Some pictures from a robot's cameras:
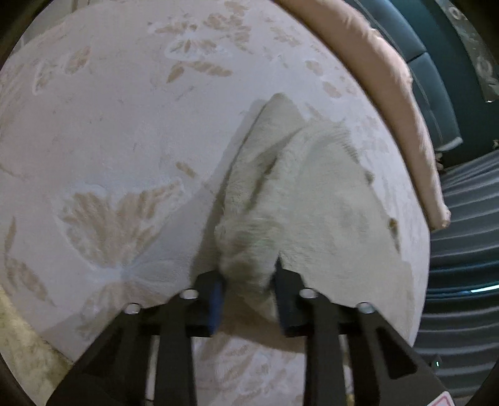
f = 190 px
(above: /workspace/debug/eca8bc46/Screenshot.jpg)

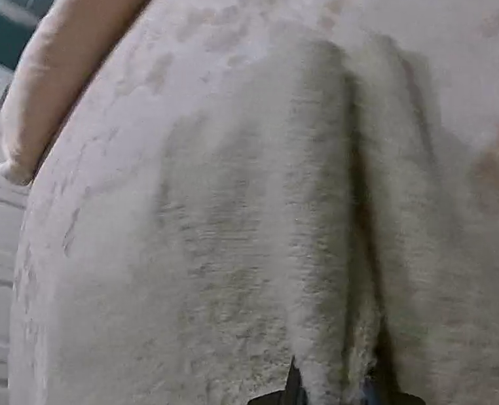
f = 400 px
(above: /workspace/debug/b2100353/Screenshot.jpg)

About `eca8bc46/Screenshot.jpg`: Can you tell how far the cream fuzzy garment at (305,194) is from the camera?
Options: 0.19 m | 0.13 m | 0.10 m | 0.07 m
0.19 m
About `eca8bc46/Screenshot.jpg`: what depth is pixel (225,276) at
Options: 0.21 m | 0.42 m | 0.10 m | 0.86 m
0.10 m
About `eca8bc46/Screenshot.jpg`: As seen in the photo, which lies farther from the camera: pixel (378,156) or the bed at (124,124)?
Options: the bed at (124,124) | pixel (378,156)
pixel (378,156)
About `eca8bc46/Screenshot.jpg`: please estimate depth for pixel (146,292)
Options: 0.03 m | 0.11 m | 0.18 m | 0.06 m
0.11 m
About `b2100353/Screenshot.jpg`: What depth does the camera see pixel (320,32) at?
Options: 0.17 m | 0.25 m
0.25 m
